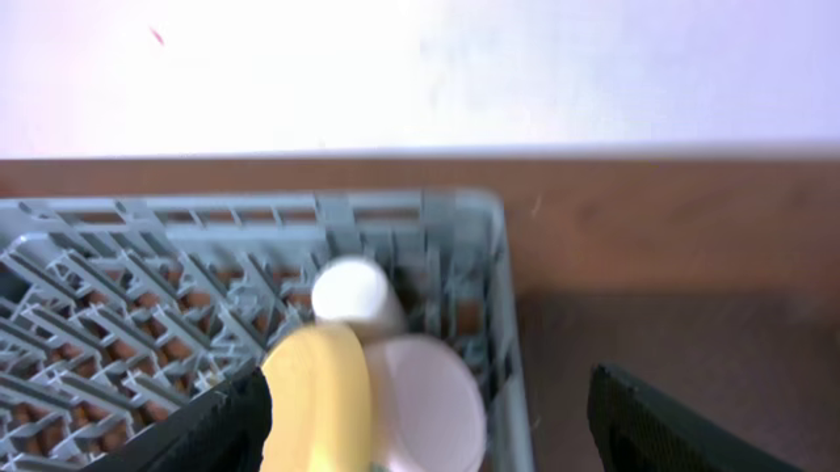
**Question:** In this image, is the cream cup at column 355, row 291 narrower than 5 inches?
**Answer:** yes

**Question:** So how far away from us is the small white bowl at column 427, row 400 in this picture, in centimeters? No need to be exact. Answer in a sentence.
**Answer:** The small white bowl at column 427, row 400 sits 28 centimeters from the camera.

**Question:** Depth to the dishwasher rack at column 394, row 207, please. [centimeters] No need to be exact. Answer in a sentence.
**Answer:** Relative to the camera, the dishwasher rack at column 394, row 207 sits at a depth of 38 centimeters.

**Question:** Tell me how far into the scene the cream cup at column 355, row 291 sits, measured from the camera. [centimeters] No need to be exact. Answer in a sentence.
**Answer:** Seen from the camera, the cream cup at column 355, row 291 lies at a depth of 31 centimeters.

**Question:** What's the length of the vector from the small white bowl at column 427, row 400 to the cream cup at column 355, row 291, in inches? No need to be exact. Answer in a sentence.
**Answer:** Measured point to point, the small white bowl at column 427, row 400 and the cream cup at column 355, row 291 are 4 inches apart.

